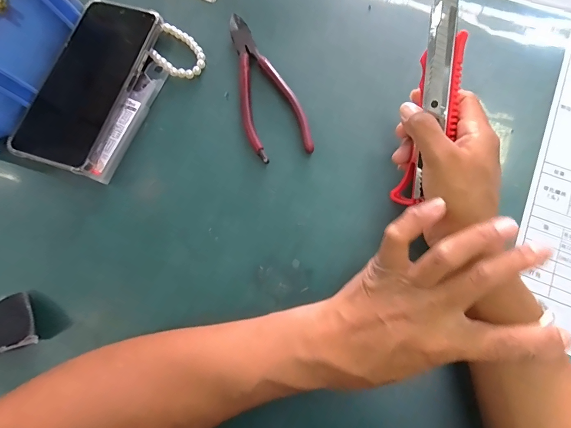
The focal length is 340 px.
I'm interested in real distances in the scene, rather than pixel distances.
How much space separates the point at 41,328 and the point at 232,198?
0.18 meters

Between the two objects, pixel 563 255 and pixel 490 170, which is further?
pixel 563 255

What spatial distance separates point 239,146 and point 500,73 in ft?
0.84

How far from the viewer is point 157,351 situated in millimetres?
240

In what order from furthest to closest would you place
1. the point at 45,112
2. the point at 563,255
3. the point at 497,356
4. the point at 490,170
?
the point at 45,112 → the point at 563,255 → the point at 490,170 → the point at 497,356

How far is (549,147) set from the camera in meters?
0.28

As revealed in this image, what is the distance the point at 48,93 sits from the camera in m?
0.33

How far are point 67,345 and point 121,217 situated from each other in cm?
10.7

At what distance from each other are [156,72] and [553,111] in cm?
37.7

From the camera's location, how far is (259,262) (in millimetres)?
291

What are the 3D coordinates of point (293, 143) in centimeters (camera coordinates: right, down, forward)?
(0.8, -6.5, 30.6)

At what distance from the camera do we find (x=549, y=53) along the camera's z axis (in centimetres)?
29.5

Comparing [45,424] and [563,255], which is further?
[563,255]

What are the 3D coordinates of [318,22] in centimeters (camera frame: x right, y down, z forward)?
(3.3, -19.3, 32.8)

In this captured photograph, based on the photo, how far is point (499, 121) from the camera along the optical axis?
290mm

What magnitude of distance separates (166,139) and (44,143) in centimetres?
11.5

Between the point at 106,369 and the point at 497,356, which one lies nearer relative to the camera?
the point at 497,356

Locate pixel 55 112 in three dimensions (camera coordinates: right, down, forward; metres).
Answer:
(-0.218, -0.098, 0.339)

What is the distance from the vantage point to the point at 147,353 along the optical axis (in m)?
0.24

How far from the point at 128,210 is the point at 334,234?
18.4 cm

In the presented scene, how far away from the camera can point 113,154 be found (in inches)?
12.42

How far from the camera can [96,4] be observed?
1.116ft

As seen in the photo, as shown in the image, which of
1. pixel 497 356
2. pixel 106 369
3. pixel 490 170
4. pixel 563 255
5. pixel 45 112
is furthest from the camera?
pixel 45 112
